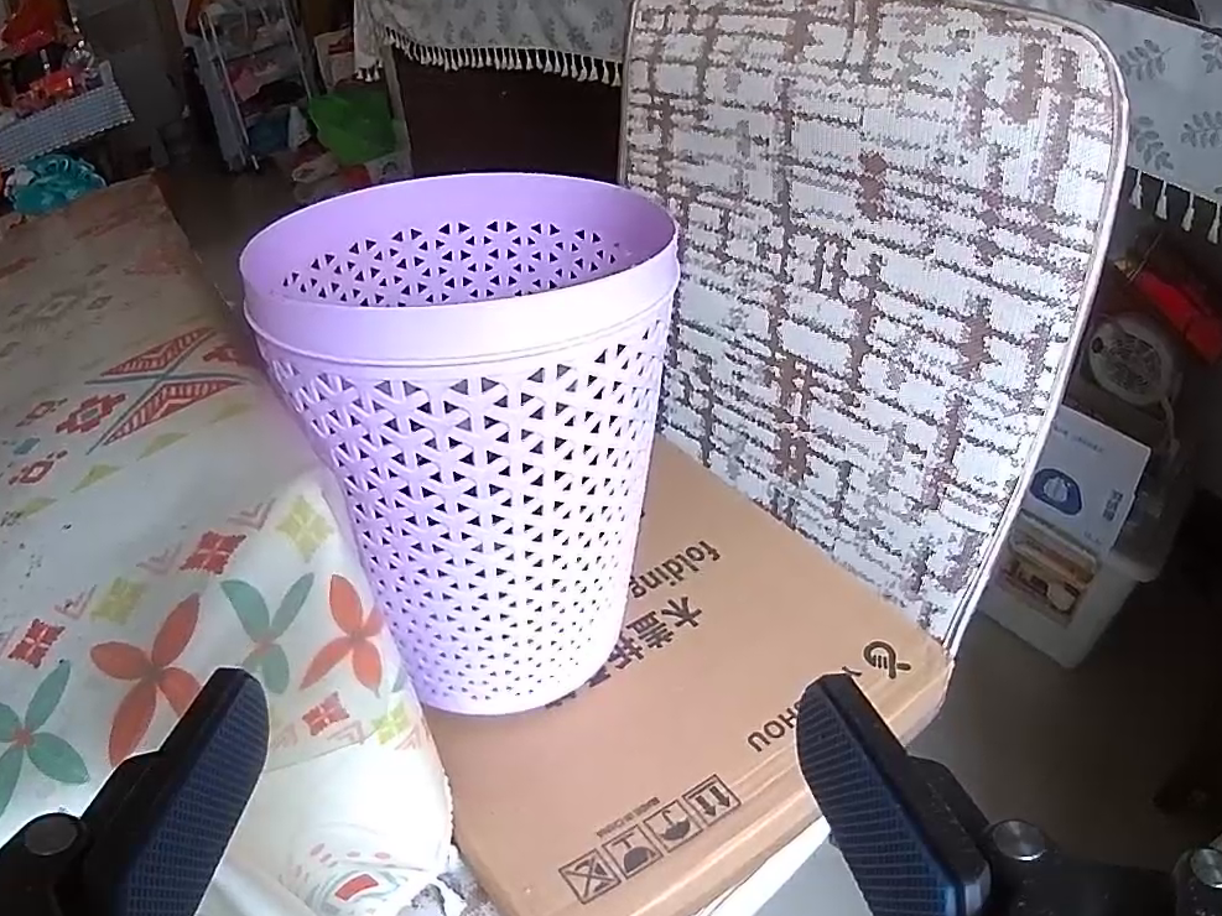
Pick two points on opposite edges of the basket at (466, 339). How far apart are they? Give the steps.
Real size: about 31.5 cm
Opposite edges: (453, 175), (489, 713)
Size in the image = sqrt((489 - 453)^2 + (713 - 175)^2) = 539 px
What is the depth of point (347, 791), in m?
0.278
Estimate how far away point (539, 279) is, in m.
0.454
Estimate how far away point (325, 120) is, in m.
2.926
